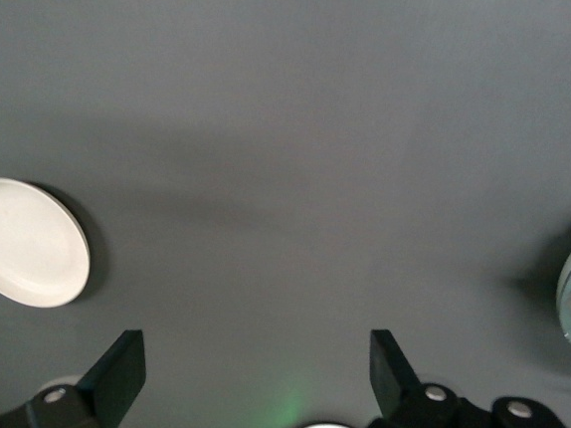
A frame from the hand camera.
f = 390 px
Work out how far the point at column 161, row 3 is from the point at column 222, row 99. I need it in meters. Digits only.
Answer: 0.114
Is it the case that the point at column 521, row 293 lies farther from the camera than the point at column 281, row 46? Reply YES or NO.
Answer: YES.
Checking: how far is the point at column 360, row 152 from my camera right now in meters? Digits only.
Answer: 0.435
Say the depth of the point at column 161, row 3. I need it in meters. Digits only.
Answer: 0.394
Which object lies further away from the lens, the point at column 521, row 231 or the point at column 411, row 11?
Answer: point at column 521, row 231
